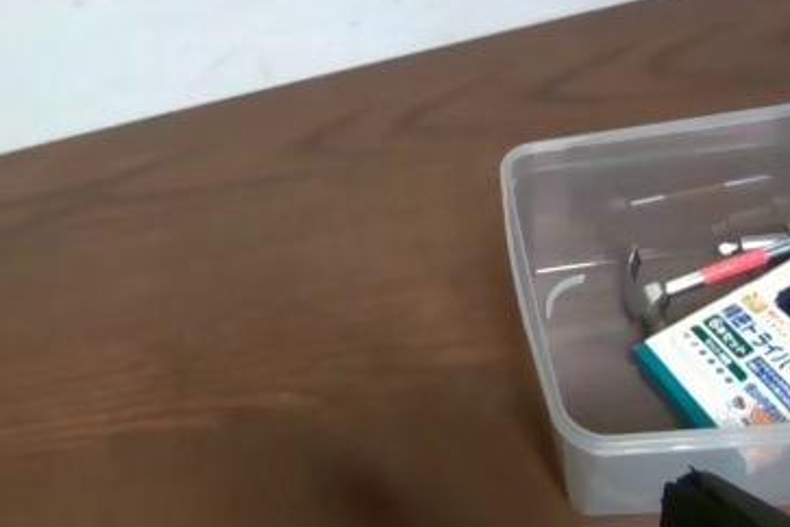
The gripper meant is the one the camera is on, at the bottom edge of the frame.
Question: How far must I translate sideways so my jaws align with the box at [667, 188]? Give it in cm. No need to be exact.
Answer: Right 20cm

